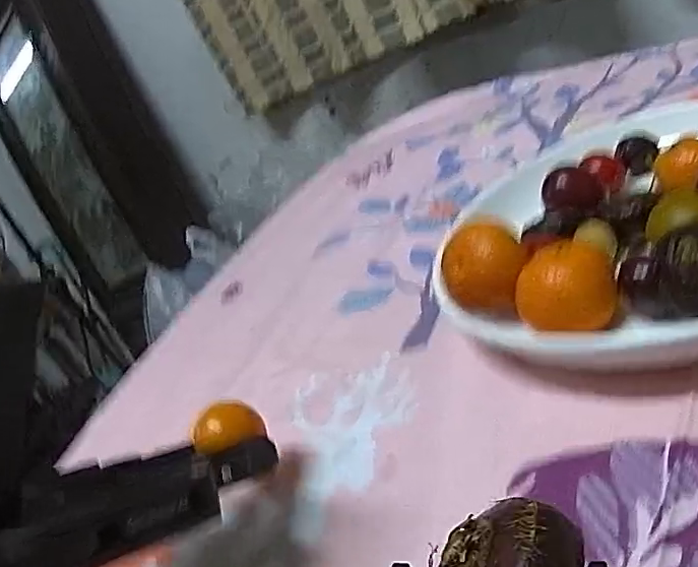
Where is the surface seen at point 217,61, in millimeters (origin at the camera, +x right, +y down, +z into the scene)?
(-322, -522, 1383)

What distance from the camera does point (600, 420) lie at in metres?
0.22

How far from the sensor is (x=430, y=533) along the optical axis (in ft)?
0.73

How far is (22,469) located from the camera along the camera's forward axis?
184 mm

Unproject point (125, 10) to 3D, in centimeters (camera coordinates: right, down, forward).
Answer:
(-63.8, -75.9, 152.7)

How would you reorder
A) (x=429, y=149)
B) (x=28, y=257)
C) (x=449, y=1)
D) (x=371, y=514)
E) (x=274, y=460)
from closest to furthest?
(x=371, y=514) < (x=274, y=460) < (x=429, y=149) < (x=449, y=1) < (x=28, y=257)

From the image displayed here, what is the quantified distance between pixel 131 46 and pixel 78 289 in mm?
900

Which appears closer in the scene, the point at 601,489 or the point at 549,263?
the point at 601,489

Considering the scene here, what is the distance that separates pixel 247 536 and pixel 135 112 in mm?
1555

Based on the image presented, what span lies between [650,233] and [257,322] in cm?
32.5

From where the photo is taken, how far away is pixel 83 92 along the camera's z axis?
1509 mm

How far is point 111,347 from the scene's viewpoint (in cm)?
220.3

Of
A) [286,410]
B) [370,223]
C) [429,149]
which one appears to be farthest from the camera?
[429,149]

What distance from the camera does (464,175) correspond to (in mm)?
533

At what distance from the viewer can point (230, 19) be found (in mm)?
1331

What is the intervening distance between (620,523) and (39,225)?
2.20 m

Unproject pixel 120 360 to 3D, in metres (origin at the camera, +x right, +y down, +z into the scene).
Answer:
(-0.861, 0.242, 2.222)

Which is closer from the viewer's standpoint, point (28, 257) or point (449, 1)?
point (449, 1)

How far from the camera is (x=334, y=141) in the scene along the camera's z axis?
4.784ft

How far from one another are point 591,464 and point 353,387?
16.4 centimetres

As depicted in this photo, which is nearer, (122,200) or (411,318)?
(411,318)

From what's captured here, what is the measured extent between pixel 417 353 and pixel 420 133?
0.43 metres

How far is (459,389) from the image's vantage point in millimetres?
285
